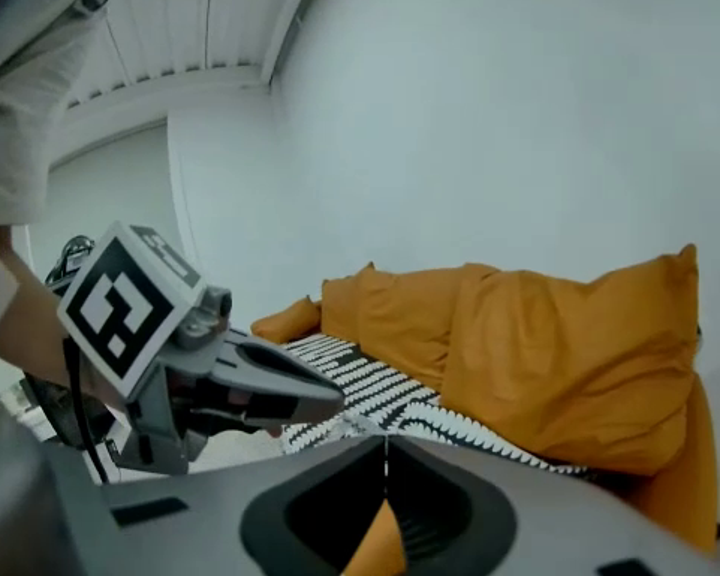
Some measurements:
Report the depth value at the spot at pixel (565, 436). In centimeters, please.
Maybe 21.4 cm.
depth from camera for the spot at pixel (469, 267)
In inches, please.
Roughly 20.9 in from the viewpoint.
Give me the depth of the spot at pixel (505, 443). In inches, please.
Roughly 11.3 in from the viewpoint.
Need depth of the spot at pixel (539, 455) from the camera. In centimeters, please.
Maybe 24.1 cm.
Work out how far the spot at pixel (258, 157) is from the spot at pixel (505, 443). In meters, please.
My estimate is 2.554 m.
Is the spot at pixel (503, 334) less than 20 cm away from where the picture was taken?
no
